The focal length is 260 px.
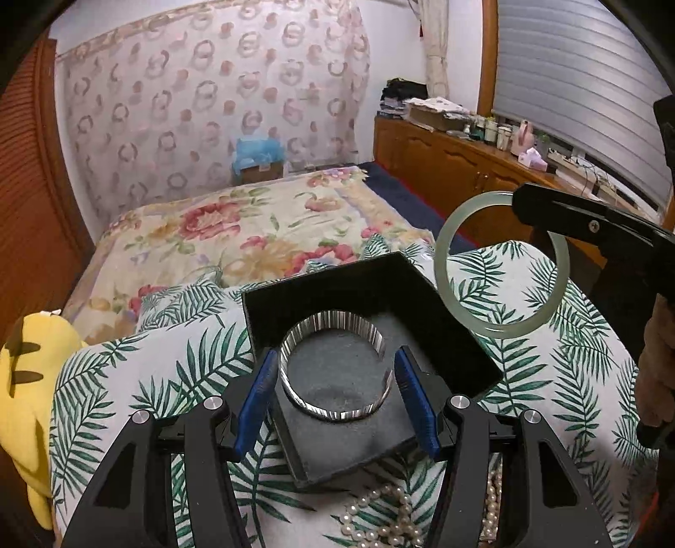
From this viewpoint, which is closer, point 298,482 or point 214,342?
point 298,482

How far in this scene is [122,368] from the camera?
0.563ft

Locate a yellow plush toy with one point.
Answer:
(25, 380)

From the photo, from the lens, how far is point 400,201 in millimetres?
1030

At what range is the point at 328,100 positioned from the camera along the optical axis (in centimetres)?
157.0

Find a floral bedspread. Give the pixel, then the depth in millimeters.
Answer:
(236, 227), 878 millimeters

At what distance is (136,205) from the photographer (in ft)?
4.756

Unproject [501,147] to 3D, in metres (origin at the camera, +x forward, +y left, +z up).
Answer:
(1.190, -1.011, 0.860)

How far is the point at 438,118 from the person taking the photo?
127.6cm

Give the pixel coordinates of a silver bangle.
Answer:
[333,412]

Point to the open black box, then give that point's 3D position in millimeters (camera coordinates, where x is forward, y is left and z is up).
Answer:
(447, 337), at (169, -78, -35)

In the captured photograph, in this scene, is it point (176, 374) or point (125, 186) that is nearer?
point (176, 374)

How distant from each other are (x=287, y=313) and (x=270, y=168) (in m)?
1.671

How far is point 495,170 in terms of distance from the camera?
107.1 centimetres

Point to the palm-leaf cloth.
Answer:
(126, 380)

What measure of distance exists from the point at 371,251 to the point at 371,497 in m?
0.543

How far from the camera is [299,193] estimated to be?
107.5 centimetres

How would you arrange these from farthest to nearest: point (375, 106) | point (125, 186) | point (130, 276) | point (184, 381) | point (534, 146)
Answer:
point (375, 106), point (125, 186), point (534, 146), point (130, 276), point (184, 381)

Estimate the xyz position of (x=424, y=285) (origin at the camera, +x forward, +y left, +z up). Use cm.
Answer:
(18.3, -6.4, 0.1)

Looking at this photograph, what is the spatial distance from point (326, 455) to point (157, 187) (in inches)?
80.40

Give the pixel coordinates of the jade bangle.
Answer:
(447, 291)

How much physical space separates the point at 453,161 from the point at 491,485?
62.88 inches

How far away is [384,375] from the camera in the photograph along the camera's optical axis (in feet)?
0.575
